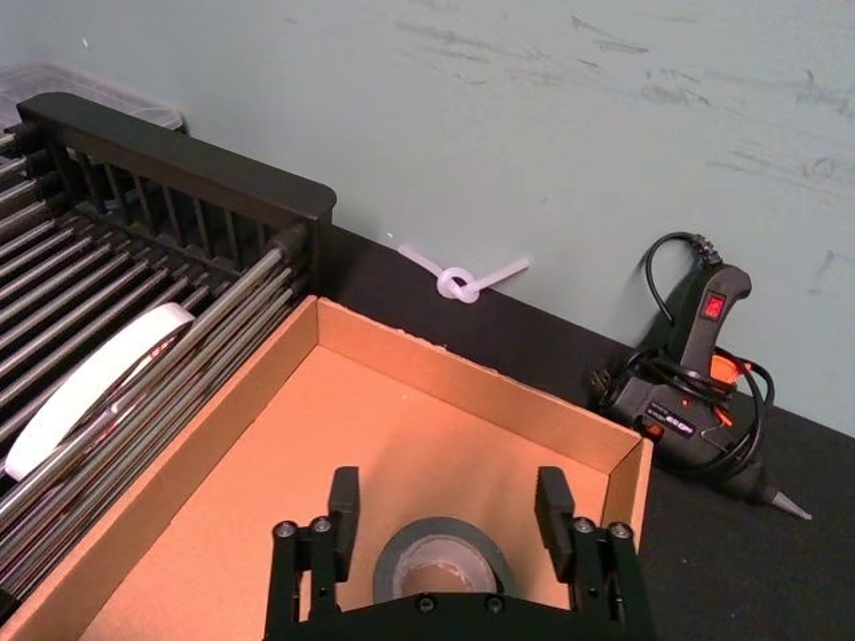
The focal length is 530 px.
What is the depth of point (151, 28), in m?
0.38
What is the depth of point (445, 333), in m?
0.35
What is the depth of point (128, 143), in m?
0.30
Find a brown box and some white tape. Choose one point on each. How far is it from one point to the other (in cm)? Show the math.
Brown box: at (446, 437), depth ≈ 29.5 cm
White tape: at (120, 359), depth ≈ 19.5 cm
Difference in the image plane ≈ 13.4 cm
Depth difference = 29.5 - 19.5 = 10.0 cm
Straight-line distance = √(difference in the image plane² + depth difference²) = √(13.4² + 10.0²) = 16.7 cm
